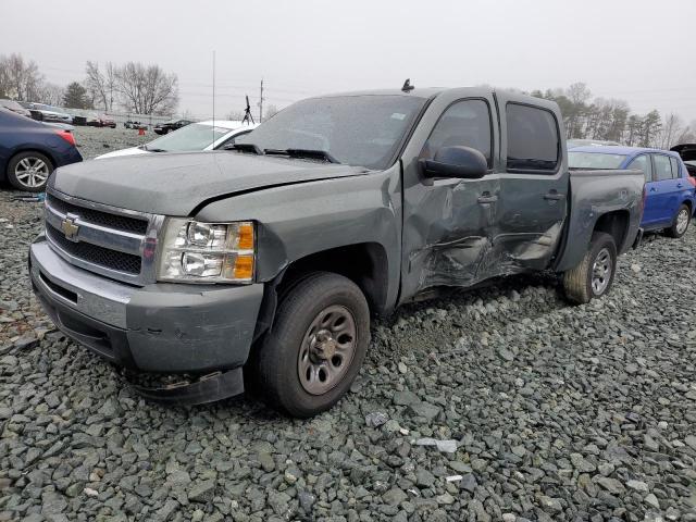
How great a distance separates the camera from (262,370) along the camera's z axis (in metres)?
2.59

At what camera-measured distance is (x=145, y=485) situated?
2316mm

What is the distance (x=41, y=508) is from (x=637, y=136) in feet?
274

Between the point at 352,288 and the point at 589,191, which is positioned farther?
the point at 589,191

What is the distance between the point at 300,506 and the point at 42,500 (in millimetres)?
1087

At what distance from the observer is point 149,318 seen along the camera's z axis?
2215 mm

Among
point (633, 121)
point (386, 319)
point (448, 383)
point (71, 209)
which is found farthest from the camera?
point (633, 121)

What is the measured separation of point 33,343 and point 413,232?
2.57 metres

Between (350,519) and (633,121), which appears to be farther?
(633,121)

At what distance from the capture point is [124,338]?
227 cm

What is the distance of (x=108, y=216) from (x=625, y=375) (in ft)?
11.8

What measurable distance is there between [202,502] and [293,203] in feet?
4.63

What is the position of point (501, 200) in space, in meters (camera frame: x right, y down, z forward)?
(1.14, -0.45, 3.82)

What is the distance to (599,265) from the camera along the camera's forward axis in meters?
5.41

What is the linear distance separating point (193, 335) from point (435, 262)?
175cm

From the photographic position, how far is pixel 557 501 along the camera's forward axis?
242cm

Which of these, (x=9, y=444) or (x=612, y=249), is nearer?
(x=9, y=444)

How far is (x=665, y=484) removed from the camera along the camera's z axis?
2596 mm

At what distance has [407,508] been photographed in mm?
2307

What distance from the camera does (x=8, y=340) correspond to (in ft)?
11.3

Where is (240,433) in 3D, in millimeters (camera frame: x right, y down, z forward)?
(-565, 909, 2729)

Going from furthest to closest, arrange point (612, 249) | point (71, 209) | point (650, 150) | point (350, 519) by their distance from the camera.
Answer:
point (650, 150) > point (612, 249) > point (71, 209) > point (350, 519)

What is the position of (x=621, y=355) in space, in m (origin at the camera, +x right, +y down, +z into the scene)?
(2.20, 0.76, 4.16)
